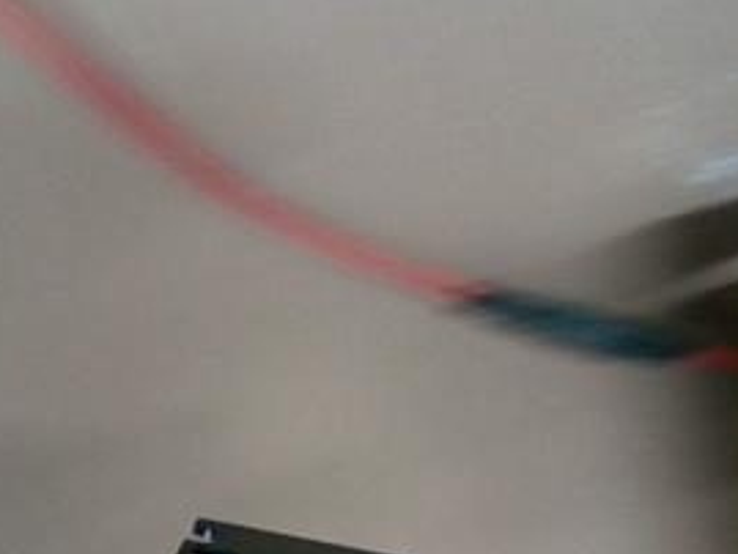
closer one (the point at [242, 541], the point at [371, 297]): point at [242, 541]
the point at [89, 250] depth (cm): 24.8
the point at [100, 185] camera range (cm): 24.4
range to the point at [412, 58] (cm): 24.7
the point at [303, 20] z distance from camera (cm): 24.1
